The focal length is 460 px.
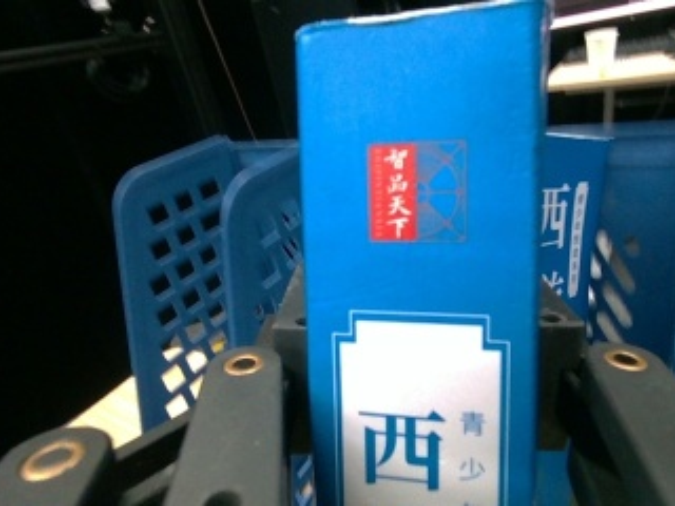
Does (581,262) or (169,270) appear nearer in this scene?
(581,262)

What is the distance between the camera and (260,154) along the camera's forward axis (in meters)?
0.28

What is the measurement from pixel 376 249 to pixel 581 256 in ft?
0.50

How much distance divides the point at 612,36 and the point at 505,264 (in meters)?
1.46

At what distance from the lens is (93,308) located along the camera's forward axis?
1392mm

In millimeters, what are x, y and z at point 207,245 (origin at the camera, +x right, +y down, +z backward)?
(-79, -5, -288)

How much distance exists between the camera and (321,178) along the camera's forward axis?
6.8 cm

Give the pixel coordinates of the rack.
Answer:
(178, 277)

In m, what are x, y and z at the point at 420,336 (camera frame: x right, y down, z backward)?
(0.012, 0.012, -0.068)

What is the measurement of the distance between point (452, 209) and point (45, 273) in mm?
1444

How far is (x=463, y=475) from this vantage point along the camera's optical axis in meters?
0.07

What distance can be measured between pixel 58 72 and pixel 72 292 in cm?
58.5

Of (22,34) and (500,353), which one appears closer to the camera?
(500,353)

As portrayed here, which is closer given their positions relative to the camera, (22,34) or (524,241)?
(524,241)

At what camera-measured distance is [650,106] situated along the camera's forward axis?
152.8cm

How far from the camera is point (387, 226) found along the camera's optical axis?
0.219 ft

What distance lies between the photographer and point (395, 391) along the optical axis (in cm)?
7.0

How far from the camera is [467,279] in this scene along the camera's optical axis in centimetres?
6.5
